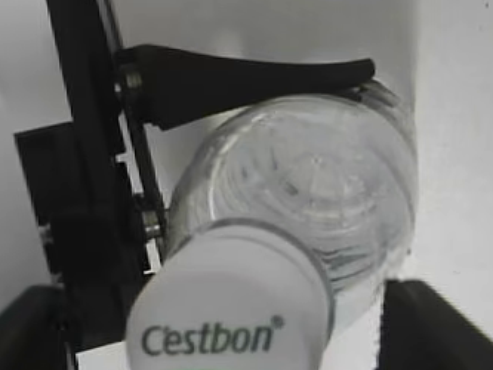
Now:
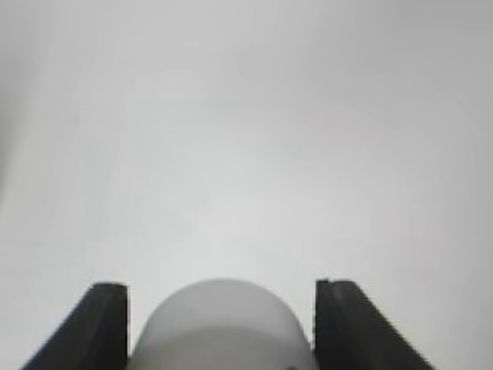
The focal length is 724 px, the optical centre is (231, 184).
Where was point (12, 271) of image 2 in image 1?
[467, 190]
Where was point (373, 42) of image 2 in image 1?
out of view
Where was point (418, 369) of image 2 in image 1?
on the gripper
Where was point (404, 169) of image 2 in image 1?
out of view
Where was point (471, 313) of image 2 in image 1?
out of view
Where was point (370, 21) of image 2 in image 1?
out of view
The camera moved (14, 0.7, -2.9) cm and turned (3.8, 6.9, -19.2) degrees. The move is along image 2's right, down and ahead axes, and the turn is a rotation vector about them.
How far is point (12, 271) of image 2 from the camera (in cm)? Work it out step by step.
Same point in image 1: (467, 190)
Lens distortion: small
Corrected for the turn = (467, 190) rotated by (-3.8, -6.9, 19.2) degrees = (354, 298)
Disparity in x = 354 - 12 = 342 px
Pixels from centre = 354 - 231 = 123 px
Depth = (focal length * move right - pixels from centre * move ahead) / disparity = (724 * 14 - 123 * (-2.9)) / 342 = (10136 - (-356.7)) / 342 = 10492.7 / 342 = 30.7 cm
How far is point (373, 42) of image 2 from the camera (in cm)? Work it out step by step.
Same point in image 1: out of view, so can't triangulate
Depth by eye: about 27.2 cm
